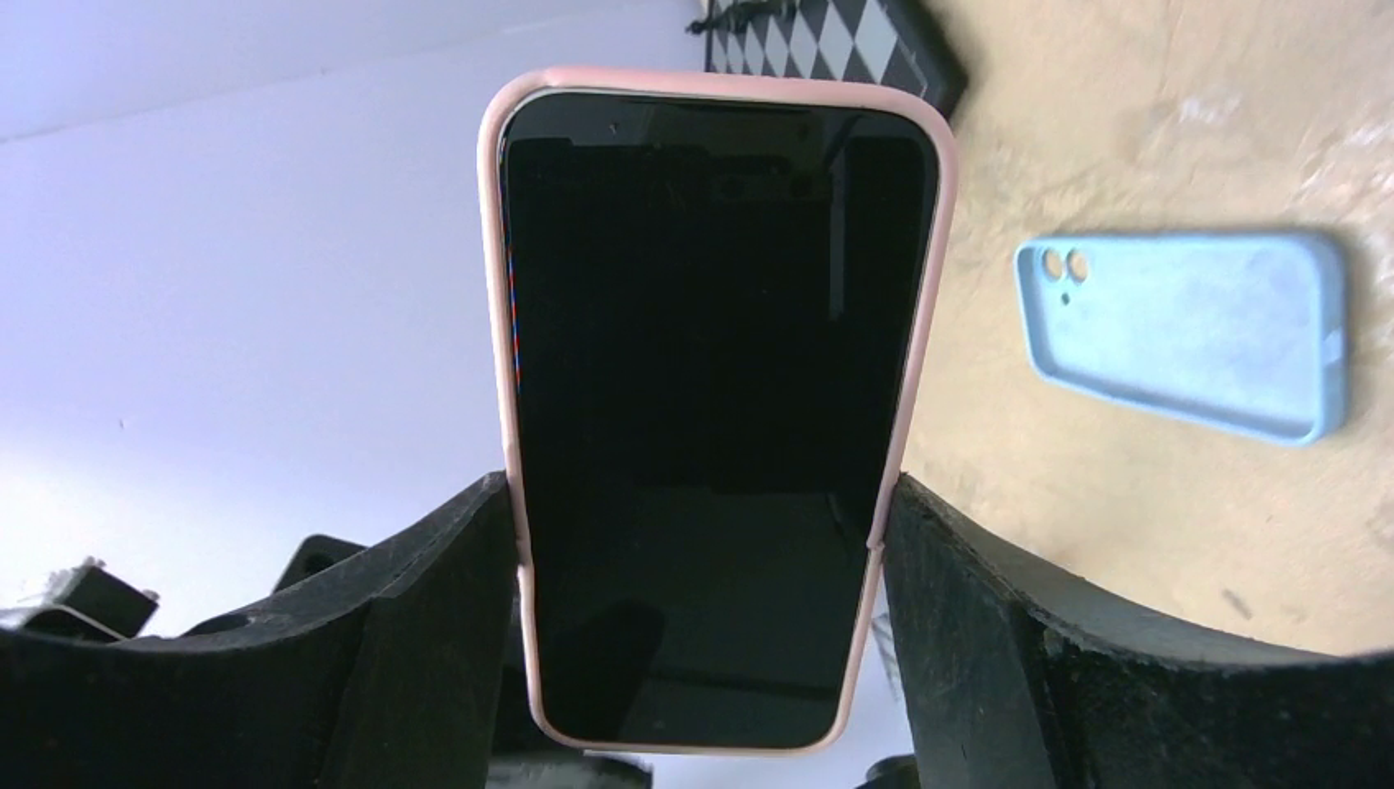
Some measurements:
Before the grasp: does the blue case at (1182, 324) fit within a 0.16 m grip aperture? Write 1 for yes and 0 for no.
1

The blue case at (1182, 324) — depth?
29.0 cm.

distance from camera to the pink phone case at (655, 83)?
It's about 10.7 cm away.

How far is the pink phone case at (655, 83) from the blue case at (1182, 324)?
27.3 cm

